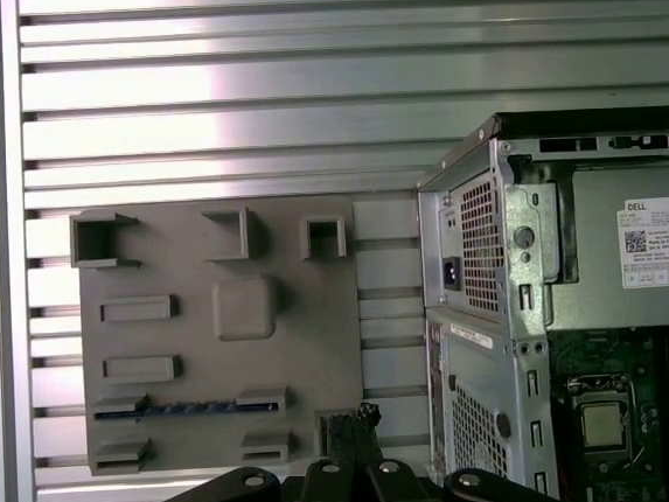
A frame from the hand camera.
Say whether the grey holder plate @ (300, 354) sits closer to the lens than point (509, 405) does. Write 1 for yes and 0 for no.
0
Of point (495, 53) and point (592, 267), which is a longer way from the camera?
point (495, 53)
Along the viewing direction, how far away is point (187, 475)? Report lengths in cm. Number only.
35.9
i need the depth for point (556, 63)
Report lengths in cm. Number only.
38.6
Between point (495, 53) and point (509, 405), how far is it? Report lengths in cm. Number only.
29.6
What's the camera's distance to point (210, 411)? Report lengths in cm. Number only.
34.2
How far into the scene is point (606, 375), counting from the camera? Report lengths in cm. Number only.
36.1
